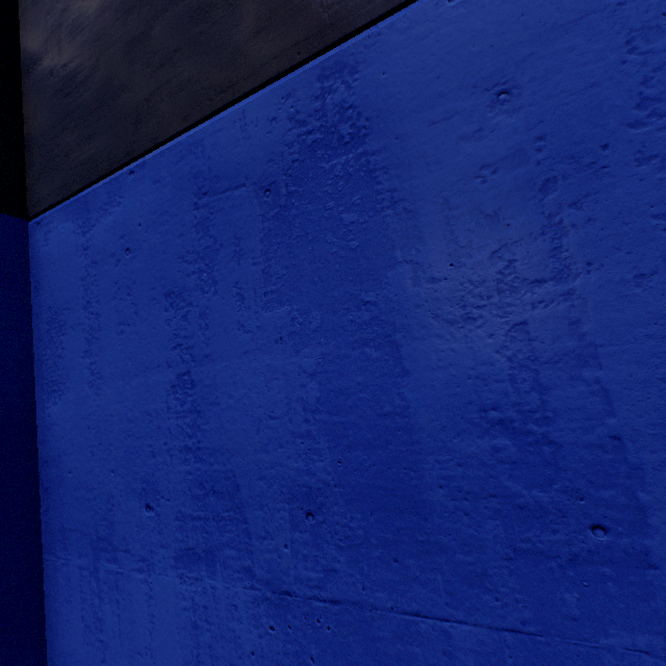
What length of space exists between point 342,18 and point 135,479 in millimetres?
2599

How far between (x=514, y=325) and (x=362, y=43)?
1.38 metres

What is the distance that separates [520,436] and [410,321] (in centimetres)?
56

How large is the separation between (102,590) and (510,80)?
10.8 feet

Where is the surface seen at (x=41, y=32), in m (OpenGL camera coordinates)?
(-2.27, 2.33, -2.59)

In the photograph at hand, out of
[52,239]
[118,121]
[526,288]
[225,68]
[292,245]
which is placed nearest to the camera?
[526,288]

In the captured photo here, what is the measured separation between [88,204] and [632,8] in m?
2.85

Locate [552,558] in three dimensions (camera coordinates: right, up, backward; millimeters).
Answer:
(723, -744, -1100)

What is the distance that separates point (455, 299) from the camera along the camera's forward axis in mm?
1259

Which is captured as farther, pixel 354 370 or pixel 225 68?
pixel 225 68

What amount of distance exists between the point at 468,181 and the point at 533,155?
0.22 meters

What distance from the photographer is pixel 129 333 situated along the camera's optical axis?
2.01 m

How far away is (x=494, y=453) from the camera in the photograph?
118cm

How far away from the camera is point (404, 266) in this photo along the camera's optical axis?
1344 mm

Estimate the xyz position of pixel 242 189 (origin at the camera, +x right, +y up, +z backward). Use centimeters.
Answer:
(-46, 73, -170)

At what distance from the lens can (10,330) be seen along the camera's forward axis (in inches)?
91.8

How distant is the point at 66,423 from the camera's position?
2.23 metres

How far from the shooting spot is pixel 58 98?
2.44m

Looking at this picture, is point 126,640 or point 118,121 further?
point 118,121

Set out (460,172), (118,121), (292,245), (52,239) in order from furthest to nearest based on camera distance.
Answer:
(52,239) > (118,121) > (292,245) > (460,172)

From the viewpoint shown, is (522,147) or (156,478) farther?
(156,478)

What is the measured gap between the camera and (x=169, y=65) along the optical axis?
1970 millimetres

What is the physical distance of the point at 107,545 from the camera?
2004 millimetres
